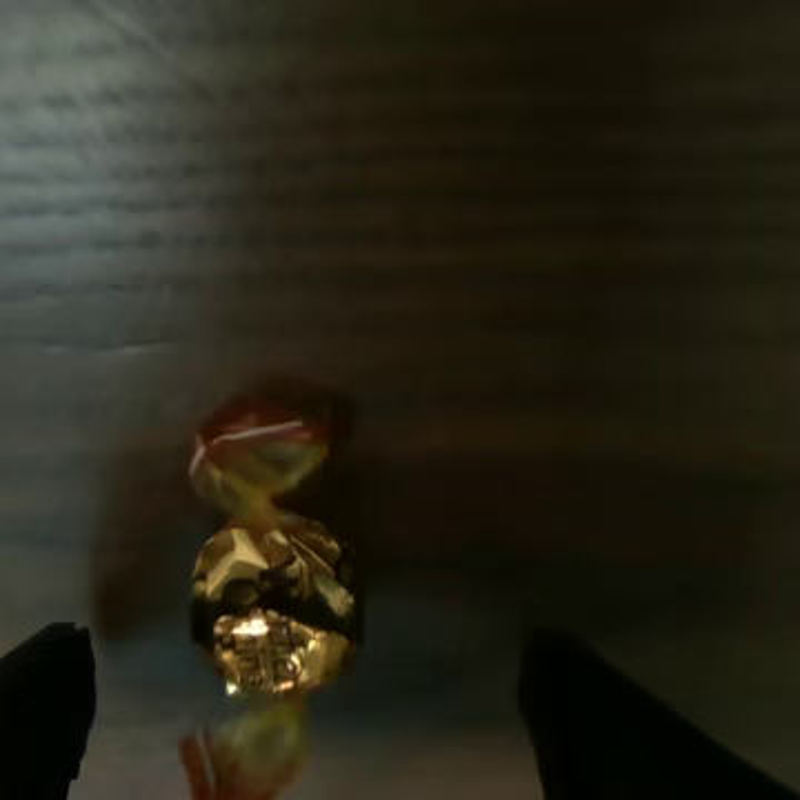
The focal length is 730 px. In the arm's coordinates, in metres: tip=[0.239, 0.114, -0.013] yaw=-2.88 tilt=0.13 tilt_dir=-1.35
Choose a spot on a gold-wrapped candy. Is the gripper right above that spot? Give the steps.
Gold-wrapped candy: pixel (270, 583)
Spot straight below the gripper: (318, 630)
Gap right in the picture ≈ -0.006 m
Gap up in the picture ≈ 0.013 m
Picture right, in the arm's axes = (cos(yaw), sin(yaw)) = (cos(-2.88), sin(-2.88)) = (-0.966, -0.259)
Picture up, in the arm's axes = (-sin(yaw), cos(yaw)) = (0.259, -0.966)
Move = gap right * picture right + gap up * picture up = -0.006 * (-0.966, -0.259) + 0.013 * (0.259, -0.966) = (0.009, -0.011) m
Target = tip + move = (0.239, 0.114) + (0.009, -0.011) = (0.248, 0.103) m
Length of the move = sqrt(0.009^2 + (-0.011)^2) = 0.014 m
Lined up (within 0.02 m)? 0.014 < 0.02, so yes
